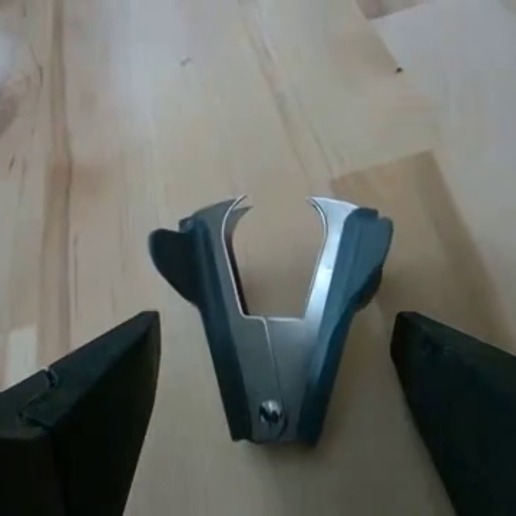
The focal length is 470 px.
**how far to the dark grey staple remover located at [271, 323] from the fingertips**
0.024 metres.

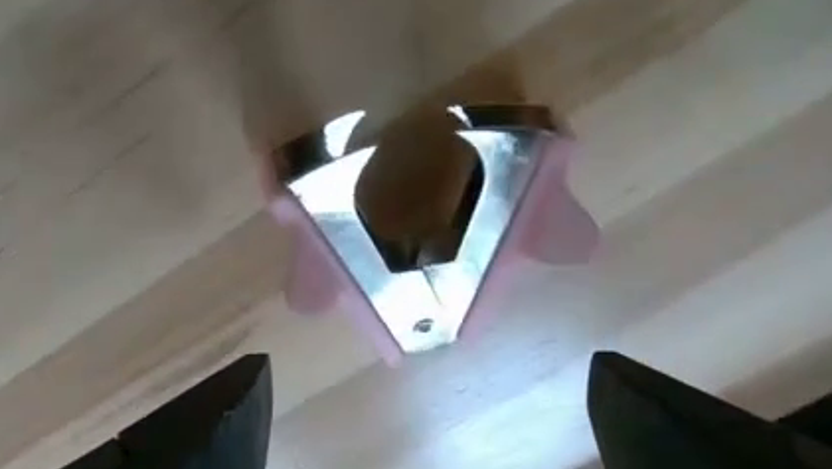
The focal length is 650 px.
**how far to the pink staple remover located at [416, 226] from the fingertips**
0.027 metres.

